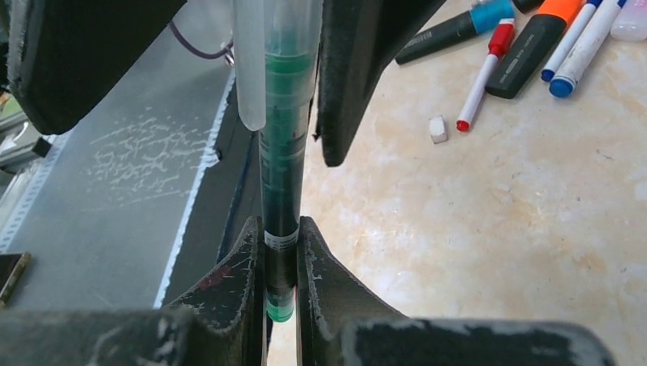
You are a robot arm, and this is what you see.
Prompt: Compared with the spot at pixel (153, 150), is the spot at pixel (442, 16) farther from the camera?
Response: No.

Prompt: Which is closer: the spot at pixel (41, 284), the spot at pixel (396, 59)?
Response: spot at pixel (396, 59)

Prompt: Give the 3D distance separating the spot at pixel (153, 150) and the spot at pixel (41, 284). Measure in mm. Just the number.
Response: 205

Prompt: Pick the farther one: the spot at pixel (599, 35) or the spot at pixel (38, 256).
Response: spot at pixel (38, 256)

